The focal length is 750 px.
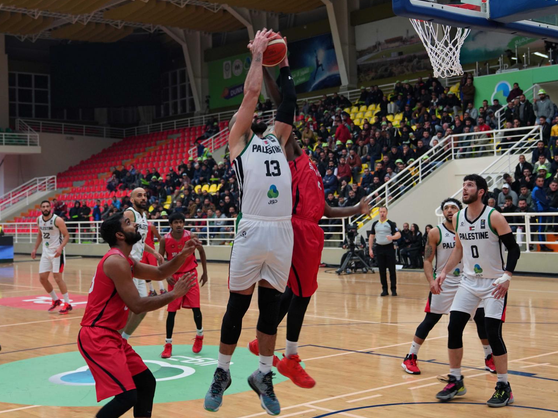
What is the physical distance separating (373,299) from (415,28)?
538cm

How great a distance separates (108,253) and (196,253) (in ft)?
52.5

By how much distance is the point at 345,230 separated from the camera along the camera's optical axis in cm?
2128

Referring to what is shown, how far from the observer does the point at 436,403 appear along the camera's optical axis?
6.44 metres

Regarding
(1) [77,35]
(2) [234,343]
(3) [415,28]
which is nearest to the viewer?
(2) [234,343]

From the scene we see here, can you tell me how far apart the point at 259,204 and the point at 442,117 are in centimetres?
1816

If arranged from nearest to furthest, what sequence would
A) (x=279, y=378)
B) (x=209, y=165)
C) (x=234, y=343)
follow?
(x=234, y=343) → (x=279, y=378) → (x=209, y=165)

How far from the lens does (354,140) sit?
24.0 m

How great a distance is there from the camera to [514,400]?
6411 mm

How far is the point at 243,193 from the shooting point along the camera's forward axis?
510cm

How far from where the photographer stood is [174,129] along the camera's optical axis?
126 ft

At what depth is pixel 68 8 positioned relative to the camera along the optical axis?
30.5 metres

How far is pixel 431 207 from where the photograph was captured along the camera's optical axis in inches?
797

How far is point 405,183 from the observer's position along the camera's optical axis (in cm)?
2102

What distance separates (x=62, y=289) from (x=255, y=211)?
913cm

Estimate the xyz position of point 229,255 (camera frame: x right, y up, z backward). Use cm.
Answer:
(-164, -154, -2481)

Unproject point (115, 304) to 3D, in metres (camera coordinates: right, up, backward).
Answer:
(-1.04, -0.61, -4.82)

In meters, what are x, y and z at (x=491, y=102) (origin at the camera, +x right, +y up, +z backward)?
(6.16, 3.11, -21.61)

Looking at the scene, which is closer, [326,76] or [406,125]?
[406,125]

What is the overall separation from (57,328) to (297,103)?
2351 centimetres

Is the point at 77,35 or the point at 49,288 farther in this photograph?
the point at 77,35

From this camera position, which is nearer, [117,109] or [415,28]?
[415,28]

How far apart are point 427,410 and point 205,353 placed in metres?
3.50
